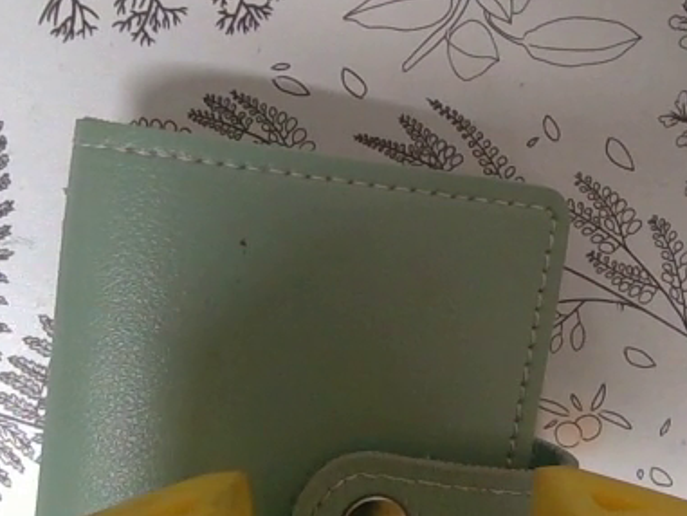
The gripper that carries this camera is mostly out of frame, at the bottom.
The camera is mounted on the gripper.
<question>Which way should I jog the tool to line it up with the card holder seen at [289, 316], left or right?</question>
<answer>left</answer>
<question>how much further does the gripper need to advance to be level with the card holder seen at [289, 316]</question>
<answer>14 mm</answer>
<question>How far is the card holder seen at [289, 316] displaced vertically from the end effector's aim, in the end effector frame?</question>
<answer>20 mm up</answer>
